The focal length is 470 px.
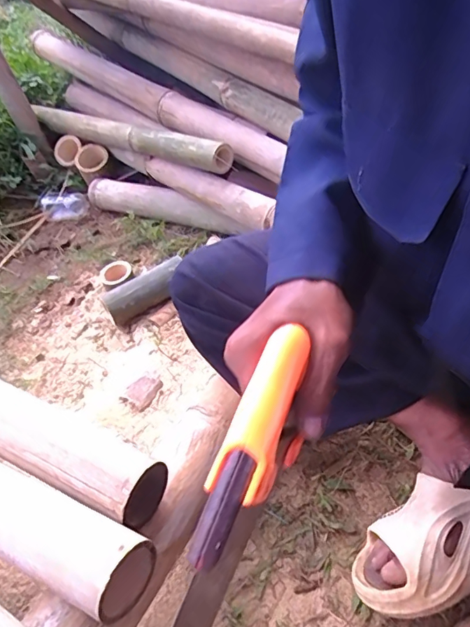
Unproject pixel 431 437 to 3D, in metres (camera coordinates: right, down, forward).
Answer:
(0.218, 0.137, 0.517)

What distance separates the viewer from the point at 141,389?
2.421 feet

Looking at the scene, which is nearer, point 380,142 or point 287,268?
point 380,142

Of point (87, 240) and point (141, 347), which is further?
point (87, 240)

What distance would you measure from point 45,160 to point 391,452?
3.383 feet

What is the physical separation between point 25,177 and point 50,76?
1.090 feet

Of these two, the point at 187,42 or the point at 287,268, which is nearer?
the point at 287,268

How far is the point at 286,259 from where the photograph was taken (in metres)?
0.34

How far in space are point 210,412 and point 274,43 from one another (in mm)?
654

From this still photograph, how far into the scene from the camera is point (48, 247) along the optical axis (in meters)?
1.05

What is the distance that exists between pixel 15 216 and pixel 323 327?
1.02 m

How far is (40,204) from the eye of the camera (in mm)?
1107

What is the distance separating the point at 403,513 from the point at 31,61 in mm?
1369

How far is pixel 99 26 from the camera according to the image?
3.633 ft

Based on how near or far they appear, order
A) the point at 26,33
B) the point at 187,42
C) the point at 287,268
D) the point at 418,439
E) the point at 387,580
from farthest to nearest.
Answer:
the point at 26,33 > the point at 187,42 > the point at 418,439 > the point at 387,580 > the point at 287,268

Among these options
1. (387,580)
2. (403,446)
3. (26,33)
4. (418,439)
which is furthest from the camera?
(26,33)

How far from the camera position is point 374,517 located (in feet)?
1.89

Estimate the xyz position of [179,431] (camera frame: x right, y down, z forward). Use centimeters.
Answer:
(-6.5, 13.8, 54.7)

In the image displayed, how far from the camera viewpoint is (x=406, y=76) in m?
0.25

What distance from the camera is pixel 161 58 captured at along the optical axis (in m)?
1.07

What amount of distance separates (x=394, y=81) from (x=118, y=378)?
2.068 feet

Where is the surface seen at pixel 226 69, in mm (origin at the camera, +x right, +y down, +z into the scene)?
(-18, -514, 985)

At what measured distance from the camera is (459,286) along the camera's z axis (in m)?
0.25
